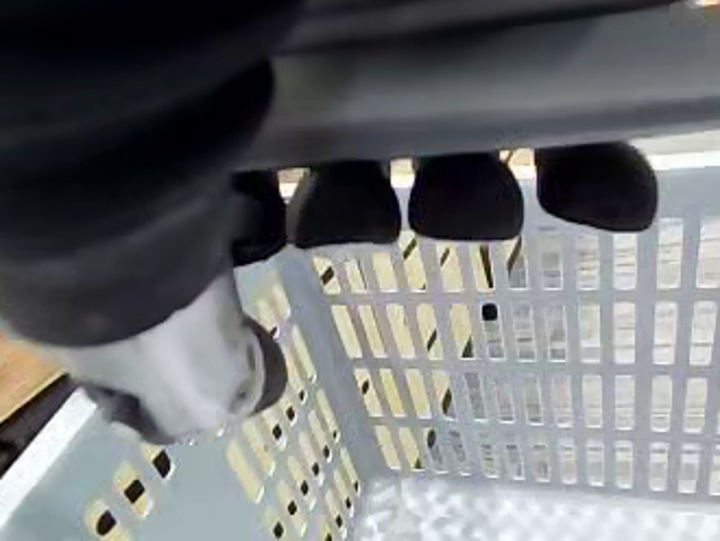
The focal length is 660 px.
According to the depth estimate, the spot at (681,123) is 74 millimetres from the camera.
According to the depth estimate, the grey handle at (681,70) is 68 millimetres from the camera.
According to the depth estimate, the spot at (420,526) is 362 millimetres from the camera.
